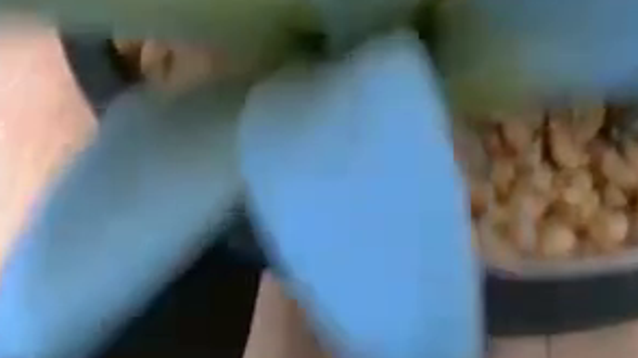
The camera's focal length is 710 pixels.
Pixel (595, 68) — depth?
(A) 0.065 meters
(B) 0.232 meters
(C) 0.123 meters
(A)
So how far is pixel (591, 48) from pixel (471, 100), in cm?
1.3 centimeters
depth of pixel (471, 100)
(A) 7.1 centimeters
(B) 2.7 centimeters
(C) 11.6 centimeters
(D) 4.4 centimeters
(A)
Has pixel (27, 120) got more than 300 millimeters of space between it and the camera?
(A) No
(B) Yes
(A)
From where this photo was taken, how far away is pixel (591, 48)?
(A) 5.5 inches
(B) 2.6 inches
(B)
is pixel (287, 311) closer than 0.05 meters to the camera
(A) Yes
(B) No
(B)
